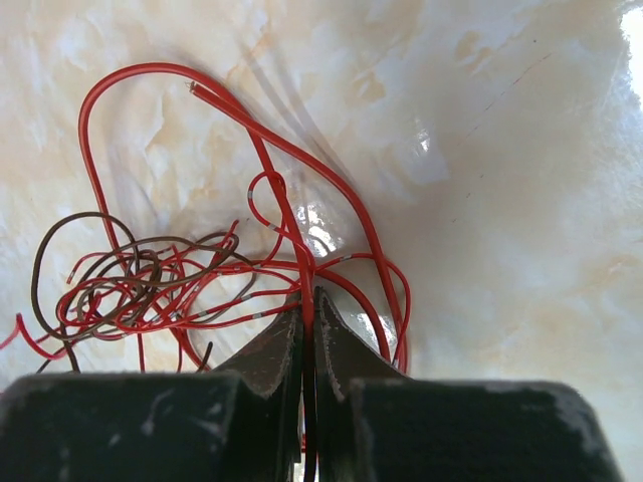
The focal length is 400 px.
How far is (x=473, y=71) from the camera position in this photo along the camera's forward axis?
0.100 meters

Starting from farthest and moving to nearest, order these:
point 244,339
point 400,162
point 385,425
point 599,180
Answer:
1. point 244,339
2. point 400,162
3. point 599,180
4. point 385,425

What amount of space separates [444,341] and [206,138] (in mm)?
113

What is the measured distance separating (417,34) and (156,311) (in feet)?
0.525

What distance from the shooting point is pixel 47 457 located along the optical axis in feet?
0.097

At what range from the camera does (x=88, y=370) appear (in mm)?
267

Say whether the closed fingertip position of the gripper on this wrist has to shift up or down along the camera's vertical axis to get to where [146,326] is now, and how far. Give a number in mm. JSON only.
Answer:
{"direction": "down", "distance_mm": 19}

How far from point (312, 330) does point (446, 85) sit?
7.4cm

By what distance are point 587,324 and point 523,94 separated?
6.7cm

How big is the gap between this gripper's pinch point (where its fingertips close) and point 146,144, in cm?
9.3

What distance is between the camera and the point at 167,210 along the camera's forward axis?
6.73 inches

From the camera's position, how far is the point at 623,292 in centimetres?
10.4

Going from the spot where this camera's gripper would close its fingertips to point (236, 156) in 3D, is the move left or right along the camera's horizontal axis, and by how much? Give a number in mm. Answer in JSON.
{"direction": "left", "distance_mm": 27}

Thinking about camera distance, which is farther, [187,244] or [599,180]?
[187,244]

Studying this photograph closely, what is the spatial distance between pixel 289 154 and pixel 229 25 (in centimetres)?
4.5

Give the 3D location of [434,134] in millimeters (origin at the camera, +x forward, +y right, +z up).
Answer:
(110, 32, 31)

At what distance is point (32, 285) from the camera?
0.218 m

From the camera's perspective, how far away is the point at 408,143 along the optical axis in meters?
0.115

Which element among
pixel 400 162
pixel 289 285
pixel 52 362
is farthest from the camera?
pixel 52 362

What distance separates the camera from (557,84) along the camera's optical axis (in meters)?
0.094

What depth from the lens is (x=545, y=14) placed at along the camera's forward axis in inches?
3.54

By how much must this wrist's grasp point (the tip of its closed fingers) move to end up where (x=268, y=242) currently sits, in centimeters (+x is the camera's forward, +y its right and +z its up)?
(0.3, -1.7, 2.1)

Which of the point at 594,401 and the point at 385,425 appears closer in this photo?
the point at 385,425

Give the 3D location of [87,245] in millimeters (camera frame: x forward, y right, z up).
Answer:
(209, -125, -1)

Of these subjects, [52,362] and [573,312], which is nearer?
[573,312]

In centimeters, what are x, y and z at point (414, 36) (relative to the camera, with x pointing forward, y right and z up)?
(10.3, 2.5, 5.5)
